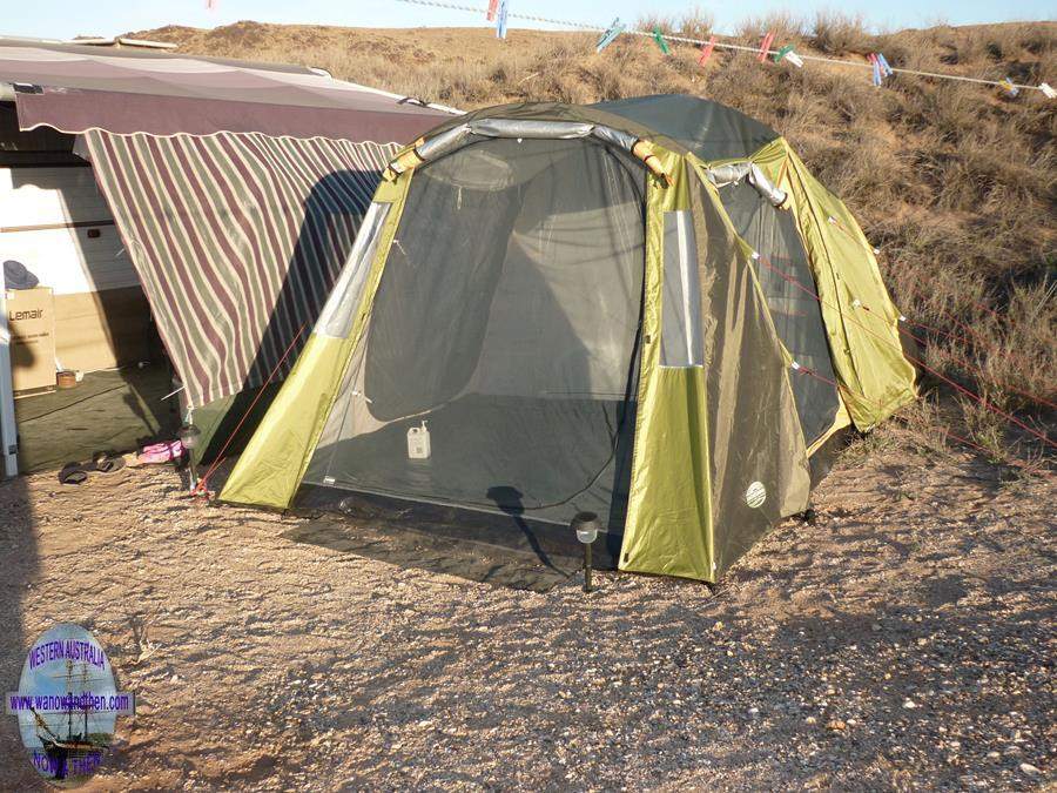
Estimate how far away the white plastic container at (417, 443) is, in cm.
582.4
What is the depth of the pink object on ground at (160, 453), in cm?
626.6
